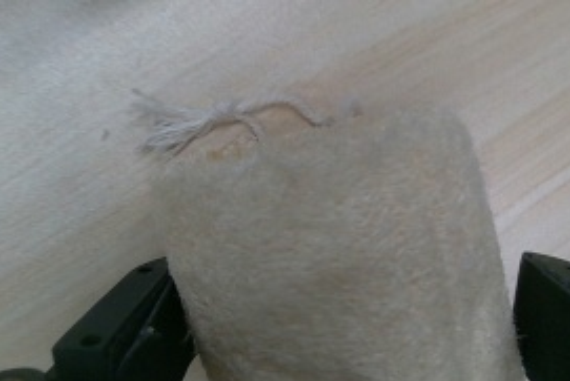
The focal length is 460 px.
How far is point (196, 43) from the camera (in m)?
0.10
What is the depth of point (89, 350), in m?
0.06
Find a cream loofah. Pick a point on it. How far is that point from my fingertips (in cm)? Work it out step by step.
Where the fingertips would meet: at (348, 283), depth ≈ 11.4 cm
Cream loofah: at (329, 230), depth ≈ 6.5 cm
Ahead = object depth - fingertip depth = 6.5 - 11.4 = -4.9 cm
Right of the fingertips ≈ -0.7 cm
Down from the fingertips ≈ -1.1 cm
Distance = √(ahead² + right² + down²) = √((-4.9)² + (-0.7)² + (-1.1)²) = 5.1 cm
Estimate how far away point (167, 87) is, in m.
0.11
